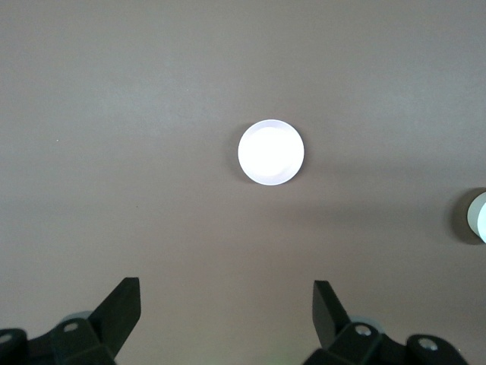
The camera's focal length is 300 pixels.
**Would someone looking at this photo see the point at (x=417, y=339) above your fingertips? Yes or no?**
No

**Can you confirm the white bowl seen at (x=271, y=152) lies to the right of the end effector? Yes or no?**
Yes

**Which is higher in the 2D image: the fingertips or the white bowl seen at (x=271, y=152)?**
The white bowl seen at (x=271, y=152)

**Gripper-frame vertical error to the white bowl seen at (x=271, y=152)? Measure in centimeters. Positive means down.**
-9.0

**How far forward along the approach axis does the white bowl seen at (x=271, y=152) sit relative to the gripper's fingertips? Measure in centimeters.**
41.3

